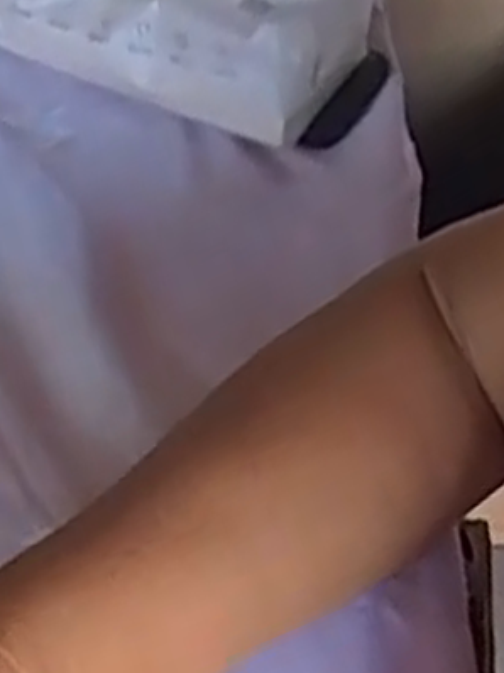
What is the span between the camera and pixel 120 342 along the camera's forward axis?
0.513 metres

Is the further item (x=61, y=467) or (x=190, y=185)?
(x=190, y=185)

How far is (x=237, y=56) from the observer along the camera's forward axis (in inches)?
21.50

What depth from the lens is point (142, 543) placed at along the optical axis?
1.146 ft

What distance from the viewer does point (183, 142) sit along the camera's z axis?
0.577m

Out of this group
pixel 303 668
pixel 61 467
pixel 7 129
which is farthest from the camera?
pixel 7 129

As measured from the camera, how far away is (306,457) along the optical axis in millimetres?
380

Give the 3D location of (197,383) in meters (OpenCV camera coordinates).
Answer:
(-0.022, 0.018, 0.504)

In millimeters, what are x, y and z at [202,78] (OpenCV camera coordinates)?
(-22, -113, 567)

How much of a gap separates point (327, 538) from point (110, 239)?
205mm

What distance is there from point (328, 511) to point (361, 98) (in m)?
0.294

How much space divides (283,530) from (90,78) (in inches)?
11.42

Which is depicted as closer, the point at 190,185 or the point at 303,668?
the point at 303,668

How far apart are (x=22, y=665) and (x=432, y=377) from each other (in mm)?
157

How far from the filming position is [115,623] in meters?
0.339

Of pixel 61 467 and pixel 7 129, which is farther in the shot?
pixel 7 129

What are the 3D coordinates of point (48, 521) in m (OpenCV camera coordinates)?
(-0.073, 0.066, 0.452)

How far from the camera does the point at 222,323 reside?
526 mm

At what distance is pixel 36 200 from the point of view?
55.3 centimetres

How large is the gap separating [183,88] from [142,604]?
0.964 ft

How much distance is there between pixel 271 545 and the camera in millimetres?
372

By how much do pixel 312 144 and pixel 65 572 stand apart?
0.308 metres

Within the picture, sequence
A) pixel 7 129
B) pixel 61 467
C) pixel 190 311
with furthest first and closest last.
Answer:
1. pixel 7 129
2. pixel 190 311
3. pixel 61 467
